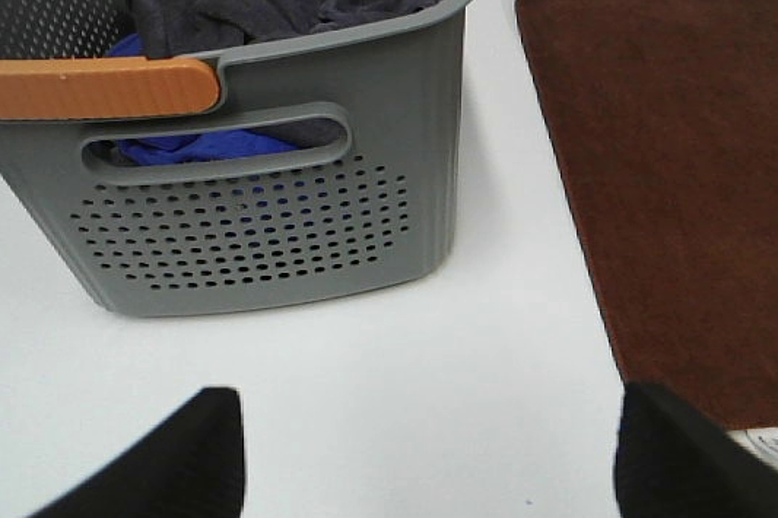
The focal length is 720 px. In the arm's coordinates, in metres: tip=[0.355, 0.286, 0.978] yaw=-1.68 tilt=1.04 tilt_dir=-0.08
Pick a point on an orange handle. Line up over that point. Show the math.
Orange handle: at (86, 85)
Where the gripper would land: below the picture
Offset right in the picture ~ -0.136 m
Offset up in the picture ~ 0.177 m
Picture right, in the arm's axes = (cos(yaw), sin(yaw)) = (cos(-1.68), sin(-1.68)) = (-0.109, -0.994)
Picture up, in the arm's axes = (-sin(yaw), cos(yaw)) = (0.994, -0.109)
Move = offset right * picture right + offset up * picture up = -0.136 * (-0.109, -0.994) + 0.177 * (0.994, -0.109) = (0.191, 0.116) m
Target = tip + move = (0.355, 0.286) + (0.191, 0.116) = (0.546, 0.402) m
Length of the move = sqrt(0.191**2 + 0.116**2) = 0.223 m
Lined up before the move (within 0.02 m)? 0.223 >= 0.02, so no
